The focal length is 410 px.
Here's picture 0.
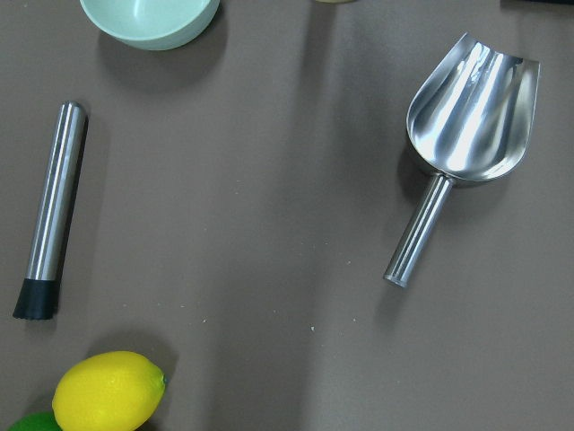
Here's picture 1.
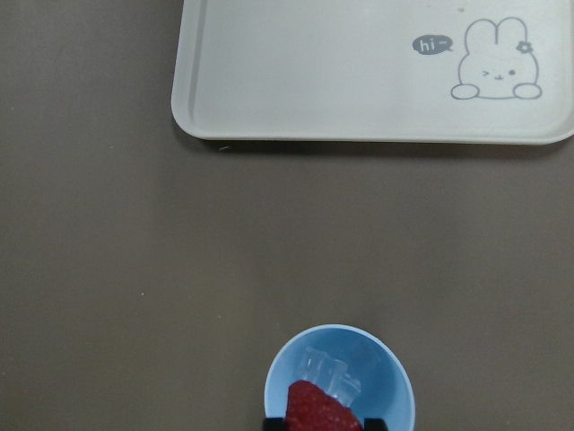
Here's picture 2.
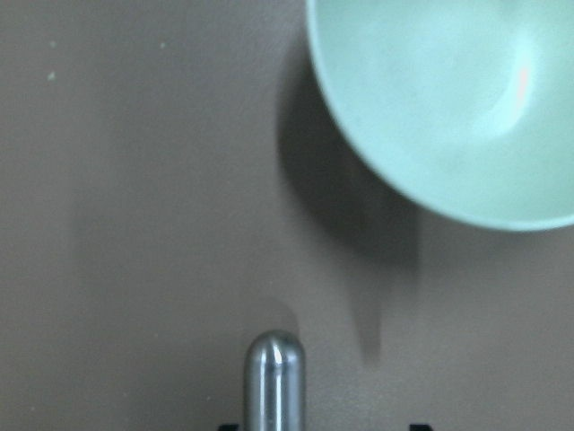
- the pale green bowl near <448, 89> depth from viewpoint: 17.4 cm
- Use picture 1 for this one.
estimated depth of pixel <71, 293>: 34.5 cm
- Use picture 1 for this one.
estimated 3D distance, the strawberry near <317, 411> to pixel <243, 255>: 17.7 cm
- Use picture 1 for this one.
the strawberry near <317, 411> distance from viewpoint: 15.3 cm
